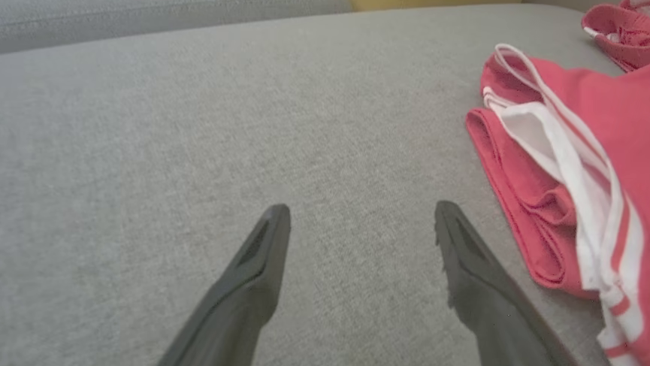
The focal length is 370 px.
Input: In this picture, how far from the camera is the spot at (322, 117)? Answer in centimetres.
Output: Roughly 21.3 centimetres.
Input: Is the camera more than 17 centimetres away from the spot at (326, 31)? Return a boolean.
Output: true
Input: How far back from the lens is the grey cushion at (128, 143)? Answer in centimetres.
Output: Estimated at 18.8 centimetres.
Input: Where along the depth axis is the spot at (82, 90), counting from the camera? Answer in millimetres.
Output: Its depth is about 224 millimetres.
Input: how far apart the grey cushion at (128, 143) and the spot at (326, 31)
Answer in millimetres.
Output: About 200 millimetres.
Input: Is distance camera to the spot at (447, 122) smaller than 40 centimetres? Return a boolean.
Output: true
